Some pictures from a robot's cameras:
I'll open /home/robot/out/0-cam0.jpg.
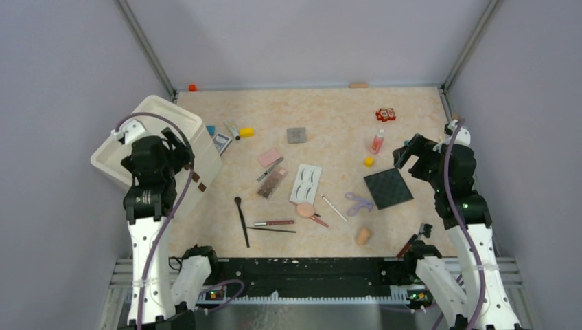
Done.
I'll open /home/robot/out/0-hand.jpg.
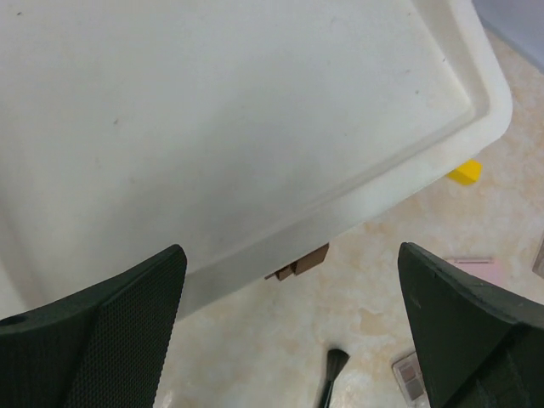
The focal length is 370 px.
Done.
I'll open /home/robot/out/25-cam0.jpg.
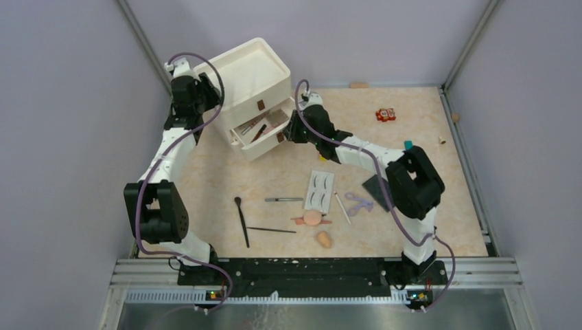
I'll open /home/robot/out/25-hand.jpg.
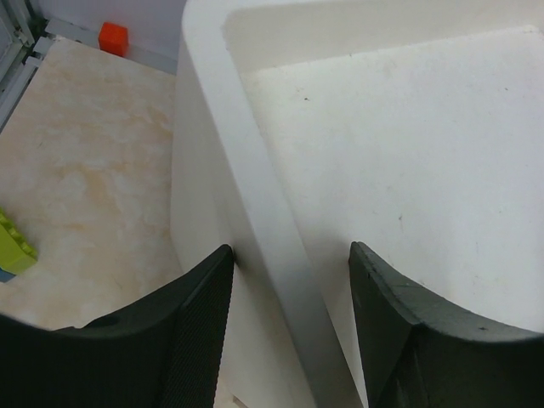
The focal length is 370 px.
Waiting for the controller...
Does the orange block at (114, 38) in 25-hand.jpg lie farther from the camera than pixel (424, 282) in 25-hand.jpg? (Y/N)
Y
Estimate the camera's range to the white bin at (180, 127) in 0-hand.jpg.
17.9 cm
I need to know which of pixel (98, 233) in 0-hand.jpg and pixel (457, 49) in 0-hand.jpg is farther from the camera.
pixel (457, 49) in 0-hand.jpg
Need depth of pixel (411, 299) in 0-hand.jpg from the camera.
12.9 cm
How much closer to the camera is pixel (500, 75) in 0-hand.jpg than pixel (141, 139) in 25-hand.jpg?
19.6 cm
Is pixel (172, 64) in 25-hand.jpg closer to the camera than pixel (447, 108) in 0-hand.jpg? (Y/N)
N
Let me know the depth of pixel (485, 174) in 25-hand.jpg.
18.9 cm
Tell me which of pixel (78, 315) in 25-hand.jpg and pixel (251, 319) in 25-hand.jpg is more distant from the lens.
pixel (78, 315) in 25-hand.jpg
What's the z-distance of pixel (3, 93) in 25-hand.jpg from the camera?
41.3 cm
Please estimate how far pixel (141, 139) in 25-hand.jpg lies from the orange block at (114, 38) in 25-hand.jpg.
12.8 cm
